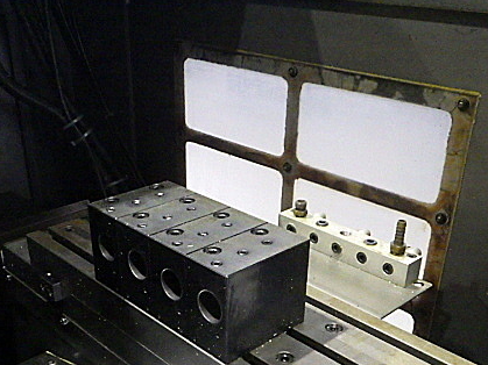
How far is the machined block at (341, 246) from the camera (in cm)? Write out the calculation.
Edge pixels: (279, 223), (419, 272)
Real size ≈ 15.0 cm
Apparent size = √((419 − 279)² + (272 − 223)²) = 148 px
Focal length ≈ 600 px
Depth = focal length × real size ÷ apparent size = 600 × 15.0 ÷ 148 = 60.8 cm
